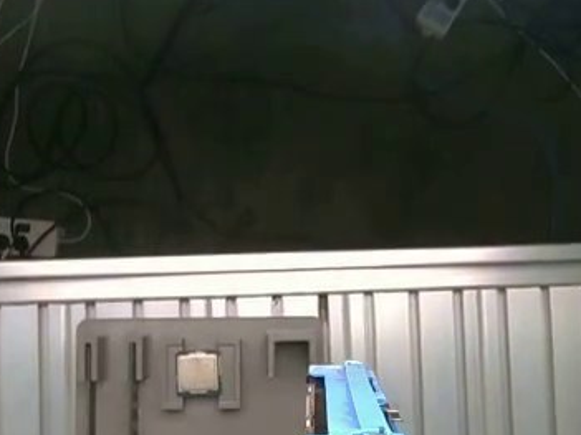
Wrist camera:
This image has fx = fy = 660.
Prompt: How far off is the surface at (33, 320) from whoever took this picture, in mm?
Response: Approximately 558 mm.

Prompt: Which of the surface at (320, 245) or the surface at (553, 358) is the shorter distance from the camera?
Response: Looks like the surface at (553, 358).

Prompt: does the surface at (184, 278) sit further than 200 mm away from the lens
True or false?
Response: true

